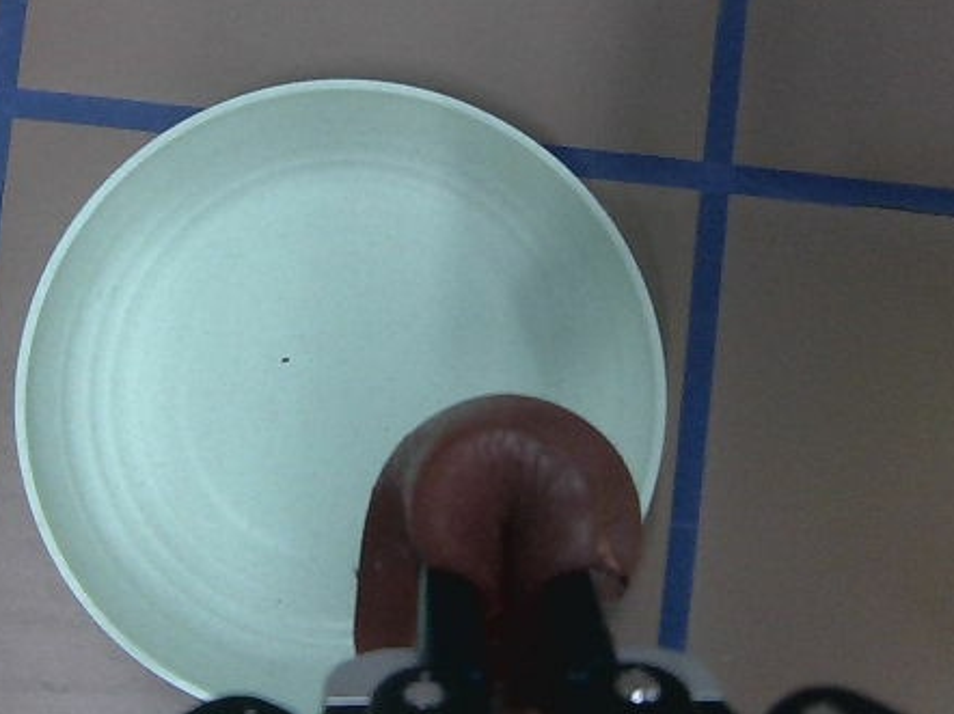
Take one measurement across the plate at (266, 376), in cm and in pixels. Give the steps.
True span ≈ 19.8 cm
Opposite edges: (46, 547), (596, 202)
Span in pixels = √((596 − 46)² + (547 − 202)²) = 649 px
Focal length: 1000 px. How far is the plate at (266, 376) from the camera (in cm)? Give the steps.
Distance = focal length × true span ÷ span in pixels = 1000 × 19.8 ÷ 649 = 30.5 cm
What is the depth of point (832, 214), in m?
0.340
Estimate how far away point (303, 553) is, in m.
0.327
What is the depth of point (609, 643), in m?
0.129
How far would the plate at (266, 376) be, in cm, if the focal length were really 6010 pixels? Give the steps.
Distance = focal length × true span ÷ span in pixels = 6010 × 19.8 ÷ 649 = 183.4 cm
